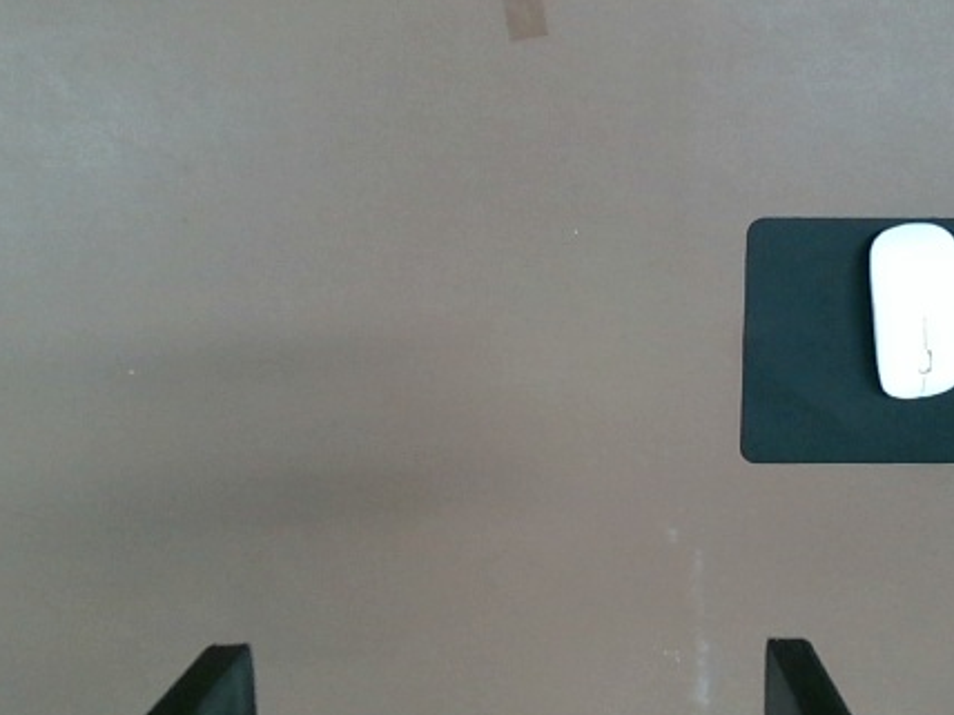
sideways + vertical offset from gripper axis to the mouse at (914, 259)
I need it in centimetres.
22.5 cm to the right, then 7.3 cm up.

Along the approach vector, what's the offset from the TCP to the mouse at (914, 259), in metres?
0.381 m.

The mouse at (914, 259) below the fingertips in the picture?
No.

